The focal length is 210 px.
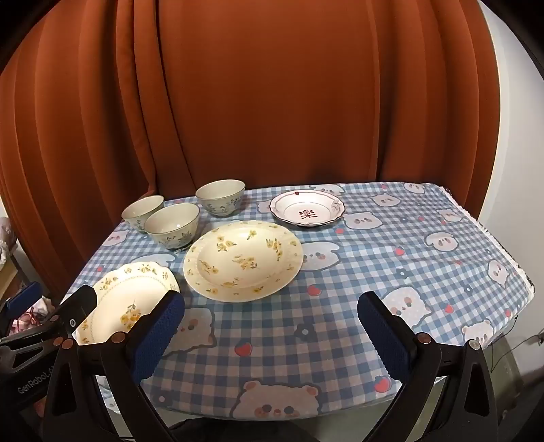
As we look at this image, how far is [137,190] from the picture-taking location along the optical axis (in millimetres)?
644

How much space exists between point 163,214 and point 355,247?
0.414 m

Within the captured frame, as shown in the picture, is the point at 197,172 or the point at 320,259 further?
the point at 197,172

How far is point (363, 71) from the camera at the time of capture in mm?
413

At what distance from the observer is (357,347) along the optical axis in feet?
0.738

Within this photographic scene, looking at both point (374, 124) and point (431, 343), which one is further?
point (374, 124)

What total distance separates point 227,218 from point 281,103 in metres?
0.344

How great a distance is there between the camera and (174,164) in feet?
1.833

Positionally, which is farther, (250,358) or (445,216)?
(445,216)

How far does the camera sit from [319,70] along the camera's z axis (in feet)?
1.406

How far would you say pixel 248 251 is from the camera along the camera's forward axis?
0.388 m

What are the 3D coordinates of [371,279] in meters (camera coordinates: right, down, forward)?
(0.170, 0.078, 0.318)

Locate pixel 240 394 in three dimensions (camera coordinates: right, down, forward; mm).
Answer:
(-35, 186, 186)

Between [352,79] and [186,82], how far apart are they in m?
0.456

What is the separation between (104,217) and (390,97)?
41.04 inches

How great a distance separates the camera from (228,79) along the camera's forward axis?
437mm

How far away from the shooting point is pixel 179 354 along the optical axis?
0.228m
